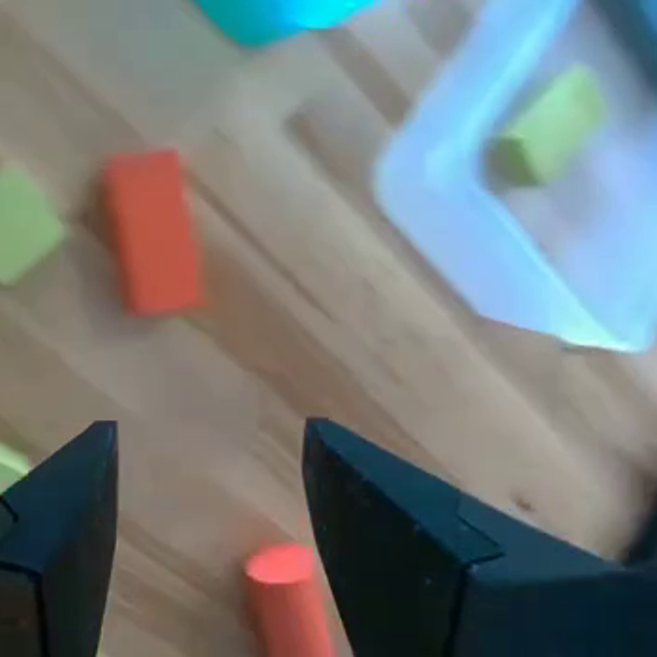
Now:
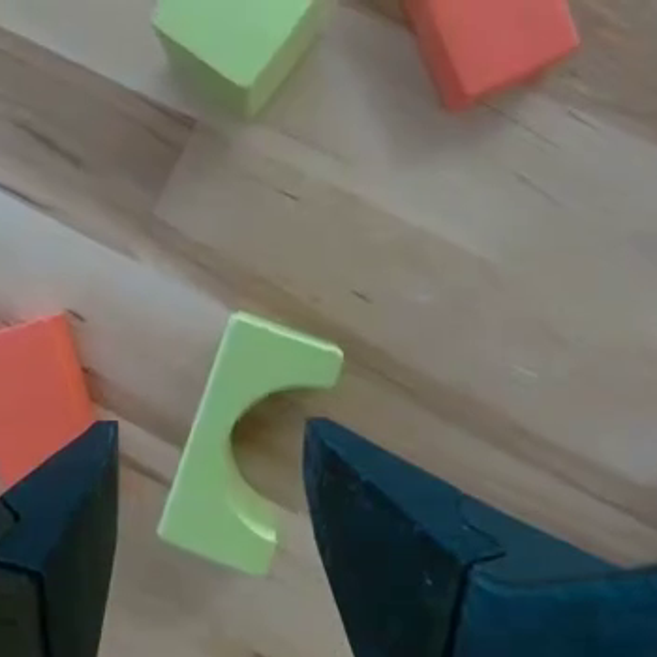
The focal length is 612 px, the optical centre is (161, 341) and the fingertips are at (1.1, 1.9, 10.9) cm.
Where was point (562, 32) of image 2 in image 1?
[195, 291]
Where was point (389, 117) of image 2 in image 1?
[91, 308]
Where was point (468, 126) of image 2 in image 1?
[137, 325]
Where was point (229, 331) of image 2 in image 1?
out of view
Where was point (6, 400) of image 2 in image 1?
out of view
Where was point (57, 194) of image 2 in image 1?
out of view
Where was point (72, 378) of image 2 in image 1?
out of view
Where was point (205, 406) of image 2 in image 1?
out of view
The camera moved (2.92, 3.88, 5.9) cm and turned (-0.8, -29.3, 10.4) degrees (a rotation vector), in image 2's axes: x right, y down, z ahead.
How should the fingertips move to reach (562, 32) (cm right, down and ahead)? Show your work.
Match in image 1: (195, 291)
Lens distortion: small
Corrected for the turn = (195, 291) rotated by (0.8, 29.3, -10.4) degrees = (535, 234)
Parallax in y = 234 - 32 = 202 px
Pixels from centre = 234 - 341 = -107 px
Depth = (focal length * move down - pixels from centre * move ahead) / parallax = (612 * 3.88 - (-107) * 5.9) / 202 = (2374.56 - (-631.3)) / 202 = 3005.86 / 202 = 14.9 cm
Right of the camera ≈ 9.9 cm
Down from the camera ≈ -7.6 cm
Offset = (right, down, depth) - fingertips = (9.9, -7.6, 14.9) - (1.1, 1.9, 10.9) = (8.8, -9.5, 4.0) cm
Between the fingers? no
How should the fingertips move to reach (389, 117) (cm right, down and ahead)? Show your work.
Match in image 1: (91, 308)
Lens distortion: small
Corrected for the turn = (91, 308) rotated by (0.8, 29.3, -10.4) degrees = (410, 280)
Parallax in y = 280 - 117 = 163 px
Pixels from centre = 280 - 341 = -61 px
Depth = (focal length * move down - pixels from centre * move ahead) / parallax = (612 * 3.88 - (-61) * 5.9) / 163 = (2374.56 - (-359.9)) / 163 = 2734.46 / 163 = 16.8 cm
Right of the camera = (x - centre x) * depth / focal length = (389 - 161) * 16.8 / 612 = 6.3 cm
Down from the camera = (y - centre y) * depth / focal length = (117 - 341) * 16.8 / 612 = -6.1 cm
Offset = (right, down, depth) - fingertips = (6.3, -6.1, 16.8) - (1.1, 1.9, 10.9) = (5.2, -8.0, 5.9) cm
Between the fingers? no
